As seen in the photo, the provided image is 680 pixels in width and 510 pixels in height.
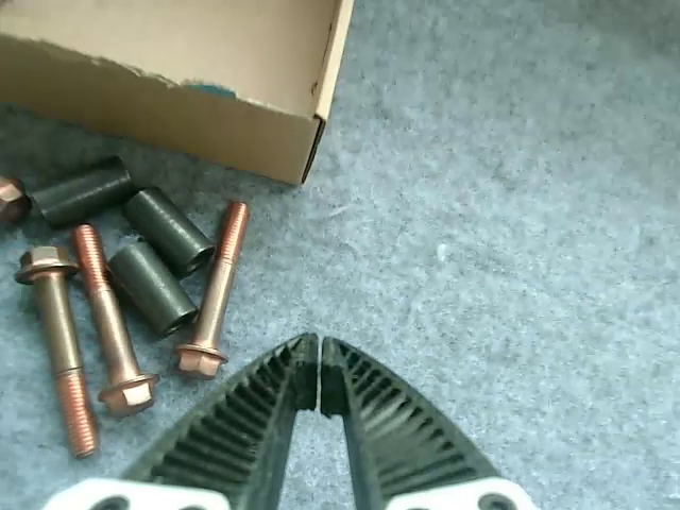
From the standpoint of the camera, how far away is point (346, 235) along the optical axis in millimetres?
220

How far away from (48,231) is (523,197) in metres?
0.220

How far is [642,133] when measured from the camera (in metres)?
0.294

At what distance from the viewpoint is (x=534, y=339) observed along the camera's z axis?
229mm

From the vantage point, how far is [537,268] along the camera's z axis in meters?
0.242

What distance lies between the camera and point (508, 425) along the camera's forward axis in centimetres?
21.2

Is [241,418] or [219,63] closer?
[241,418]

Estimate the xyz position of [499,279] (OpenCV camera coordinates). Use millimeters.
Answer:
(72, 12, 234)

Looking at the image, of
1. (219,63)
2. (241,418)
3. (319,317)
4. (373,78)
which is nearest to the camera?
(241,418)

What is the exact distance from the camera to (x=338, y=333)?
20.5 cm

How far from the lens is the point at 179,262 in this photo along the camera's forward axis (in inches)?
7.31

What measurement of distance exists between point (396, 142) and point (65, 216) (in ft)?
0.496

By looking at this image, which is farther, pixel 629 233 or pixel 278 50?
pixel 629 233

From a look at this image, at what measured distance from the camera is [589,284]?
247 millimetres

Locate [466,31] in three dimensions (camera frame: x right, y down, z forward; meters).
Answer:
(0.067, -0.132, 0.283)

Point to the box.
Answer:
(318, 118)

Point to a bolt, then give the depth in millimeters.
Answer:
[218,287], 189 millimeters

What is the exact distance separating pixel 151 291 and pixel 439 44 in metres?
0.206

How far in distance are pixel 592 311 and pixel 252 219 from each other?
0.570ft
